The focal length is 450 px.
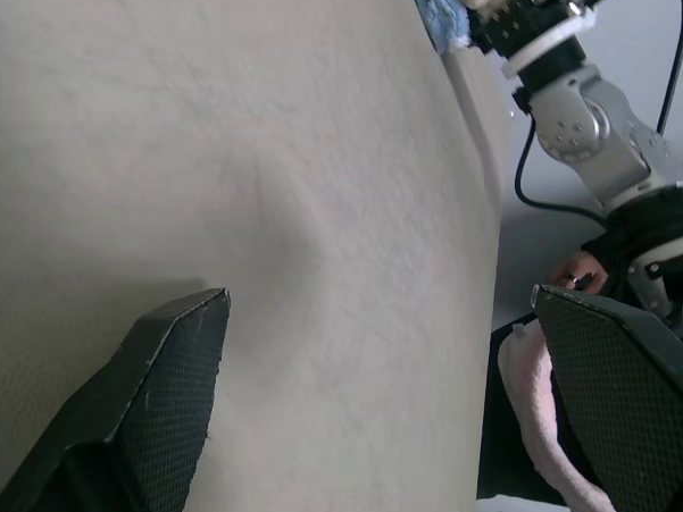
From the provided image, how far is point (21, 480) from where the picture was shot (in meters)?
0.05

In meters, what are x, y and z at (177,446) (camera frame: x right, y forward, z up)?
(-0.026, 0.071, -0.030)

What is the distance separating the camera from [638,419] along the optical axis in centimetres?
6.7

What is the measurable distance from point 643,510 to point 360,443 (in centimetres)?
8.2

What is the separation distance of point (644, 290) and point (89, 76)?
351 millimetres

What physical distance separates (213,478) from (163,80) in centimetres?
9.0

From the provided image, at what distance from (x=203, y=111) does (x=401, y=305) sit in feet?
0.36

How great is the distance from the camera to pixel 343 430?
130 millimetres

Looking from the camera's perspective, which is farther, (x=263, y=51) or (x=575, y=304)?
(x=263, y=51)

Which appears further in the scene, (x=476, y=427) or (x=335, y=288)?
(x=476, y=427)

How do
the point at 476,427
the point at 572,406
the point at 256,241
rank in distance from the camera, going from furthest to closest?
1. the point at 476,427
2. the point at 256,241
3. the point at 572,406

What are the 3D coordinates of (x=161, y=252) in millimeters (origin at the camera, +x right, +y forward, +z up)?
(-38, 94, 1)

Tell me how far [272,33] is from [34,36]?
0.08 meters

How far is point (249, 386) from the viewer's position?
0.10 metres

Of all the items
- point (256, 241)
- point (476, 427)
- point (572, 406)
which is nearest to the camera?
point (572, 406)

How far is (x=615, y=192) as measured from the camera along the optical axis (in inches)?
12.59

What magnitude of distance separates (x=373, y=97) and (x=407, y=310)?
0.341 feet

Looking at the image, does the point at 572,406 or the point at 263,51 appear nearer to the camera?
the point at 572,406

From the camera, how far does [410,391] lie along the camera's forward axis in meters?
0.17

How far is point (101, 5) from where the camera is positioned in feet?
0.33

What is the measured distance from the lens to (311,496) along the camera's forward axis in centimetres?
11.3

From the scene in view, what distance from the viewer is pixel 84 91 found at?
0.09 meters

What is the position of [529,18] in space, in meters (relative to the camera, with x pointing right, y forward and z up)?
(0.131, 0.311, 0.166)
